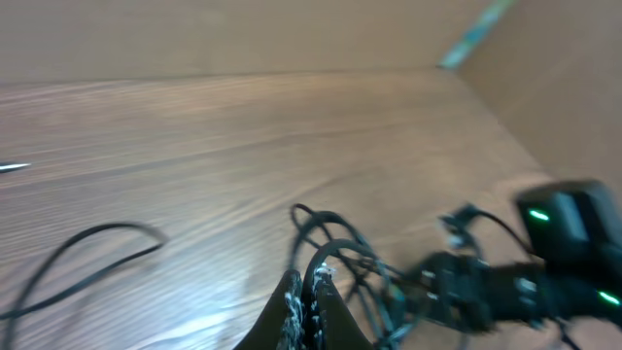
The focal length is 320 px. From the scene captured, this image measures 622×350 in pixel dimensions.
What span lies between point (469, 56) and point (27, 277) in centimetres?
105.7

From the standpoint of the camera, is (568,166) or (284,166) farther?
(568,166)

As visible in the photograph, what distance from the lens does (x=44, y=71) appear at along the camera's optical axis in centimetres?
42.1

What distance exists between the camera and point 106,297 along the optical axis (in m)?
0.320

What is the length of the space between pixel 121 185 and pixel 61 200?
62 mm

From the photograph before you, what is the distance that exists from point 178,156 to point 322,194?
0.718ft

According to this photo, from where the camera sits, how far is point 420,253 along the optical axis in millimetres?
502

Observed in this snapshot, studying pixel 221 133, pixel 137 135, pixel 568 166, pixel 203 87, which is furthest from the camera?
pixel 568 166

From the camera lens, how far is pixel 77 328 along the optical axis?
0.977 feet

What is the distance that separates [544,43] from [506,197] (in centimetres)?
40.7

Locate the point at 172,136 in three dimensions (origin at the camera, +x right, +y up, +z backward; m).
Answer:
(-0.203, 0.057, -0.458)

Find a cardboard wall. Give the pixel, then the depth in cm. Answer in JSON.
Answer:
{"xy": [544, 58], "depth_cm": 76.8}

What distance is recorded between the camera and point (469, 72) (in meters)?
0.924

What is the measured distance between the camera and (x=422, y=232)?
0.530 m

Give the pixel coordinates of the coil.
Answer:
[340,255]

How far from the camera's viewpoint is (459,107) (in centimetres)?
83.2

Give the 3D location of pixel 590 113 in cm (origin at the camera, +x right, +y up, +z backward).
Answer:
(63.7, 14.2, -71.5)

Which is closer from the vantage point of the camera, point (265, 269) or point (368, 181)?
point (265, 269)

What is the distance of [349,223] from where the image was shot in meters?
0.485
